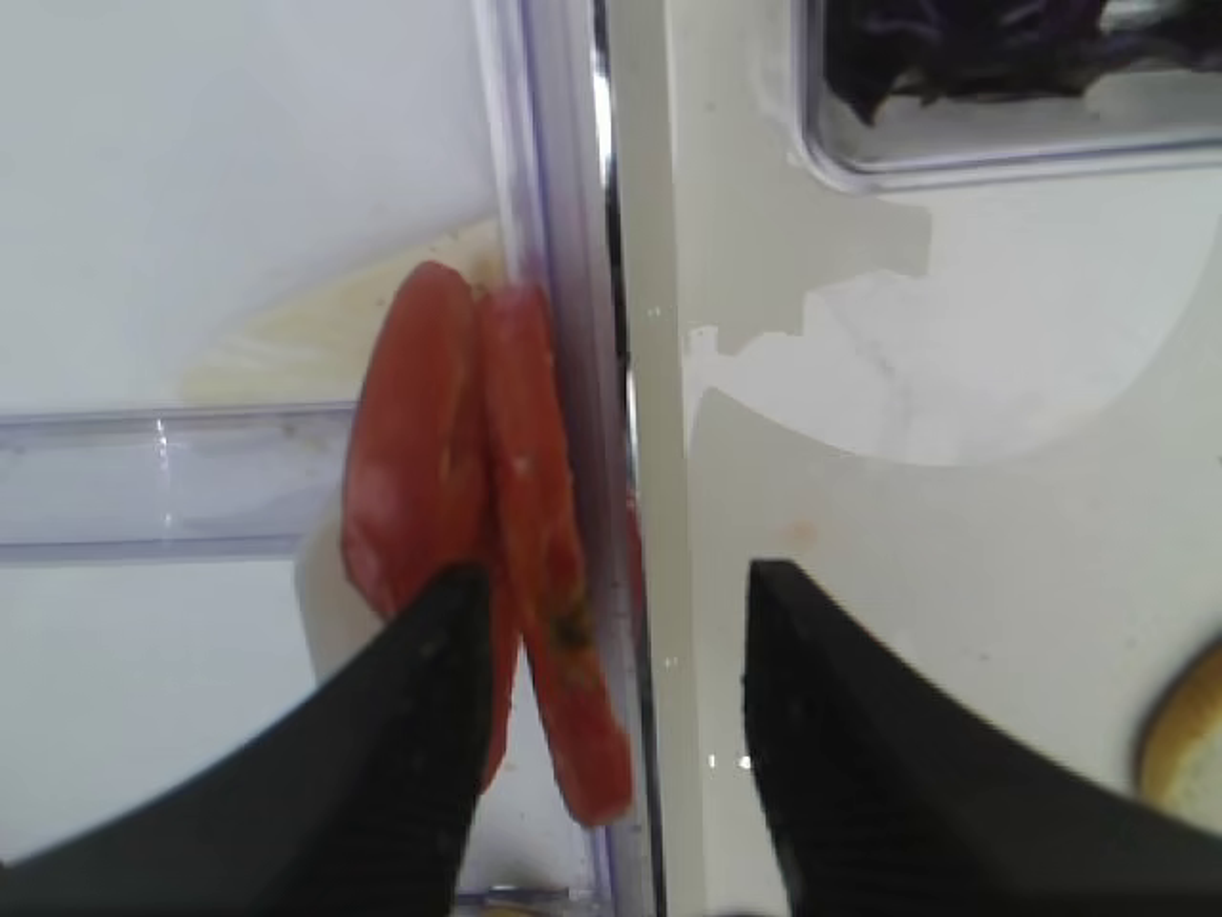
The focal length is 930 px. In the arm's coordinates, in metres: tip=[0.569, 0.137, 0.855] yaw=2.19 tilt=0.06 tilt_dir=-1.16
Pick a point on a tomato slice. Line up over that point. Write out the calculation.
Tomato slice: at (545, 562)
Going straight down, the gripper lands at: (635, 425)
Error right in the picture: about -0.012 m
Error up in the picture: about 0.001 m
Picture right, in the arm's axes = (cos(yaw), sin(yaw)) = (cos(2.19), sin(2.19)) = (-0.580, 0.814)
Picture up, in the arm's axes = (-sin(yaw), cos(yaw)) = (-0.814, -0.580)
Move = error right * picture right + error up * picture up = -0.012 * (-0.580, 0.814) + 0.001 * (-0.814, -0.580) = (0.006, -0.010) m
New position = tip + move = (0.569, 0.137) + (0.006, -0.010) = (0.575, 0.127) m
Distance to move = sqrt(0.006^2 + (-0.010)^2) = 0.012 m
Already lined up (within 0.02 m)? 0.012 < 0.02, so yes
